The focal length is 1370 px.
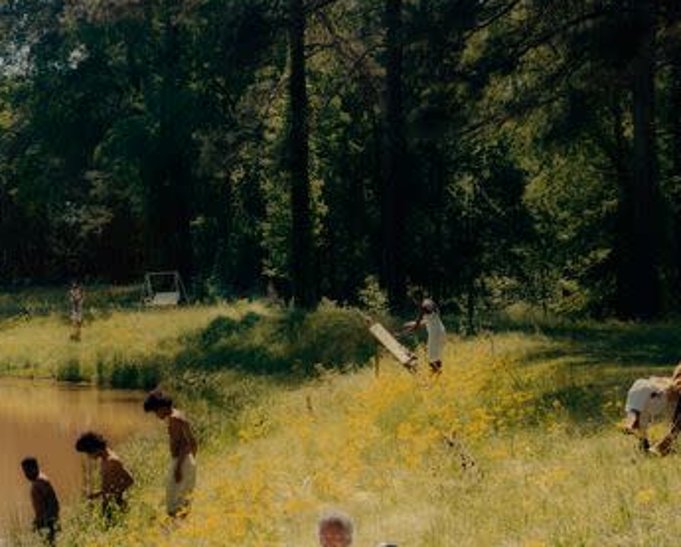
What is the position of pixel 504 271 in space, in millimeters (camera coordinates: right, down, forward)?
(5279, -59, 44223)

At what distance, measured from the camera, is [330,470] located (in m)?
13.0

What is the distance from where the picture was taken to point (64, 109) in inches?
1811

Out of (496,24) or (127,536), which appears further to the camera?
(496,24)

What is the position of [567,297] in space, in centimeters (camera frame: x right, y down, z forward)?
(651, 68, 3936)

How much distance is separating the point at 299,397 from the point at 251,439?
12.8ft

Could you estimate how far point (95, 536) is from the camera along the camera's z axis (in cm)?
1289

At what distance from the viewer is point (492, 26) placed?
26.9m

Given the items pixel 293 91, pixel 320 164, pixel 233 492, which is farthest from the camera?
pixel 320 164

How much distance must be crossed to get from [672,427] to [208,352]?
711 inches

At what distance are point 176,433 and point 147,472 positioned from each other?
175 inches

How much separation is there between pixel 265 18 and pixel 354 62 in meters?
2.27

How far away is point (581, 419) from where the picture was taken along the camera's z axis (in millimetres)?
14331

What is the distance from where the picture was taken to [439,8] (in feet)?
82.5

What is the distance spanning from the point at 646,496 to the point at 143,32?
36.8 meters

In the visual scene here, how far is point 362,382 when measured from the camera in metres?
20.8

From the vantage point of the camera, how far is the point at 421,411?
15.8m

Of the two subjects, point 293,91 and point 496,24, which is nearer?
point 496,24

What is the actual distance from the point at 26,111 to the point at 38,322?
1144cm

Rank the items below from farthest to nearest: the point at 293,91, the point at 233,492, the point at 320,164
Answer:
the point at 320,164 > the point at 293,91 > the point at 233,492

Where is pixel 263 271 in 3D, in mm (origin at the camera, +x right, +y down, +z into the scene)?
(-2376, -58, 42221)

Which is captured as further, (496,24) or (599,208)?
(599,208)

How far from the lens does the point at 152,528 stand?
39.9 feet
